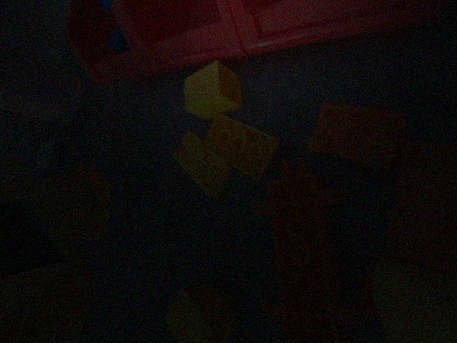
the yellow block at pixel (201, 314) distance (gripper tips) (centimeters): 12.0
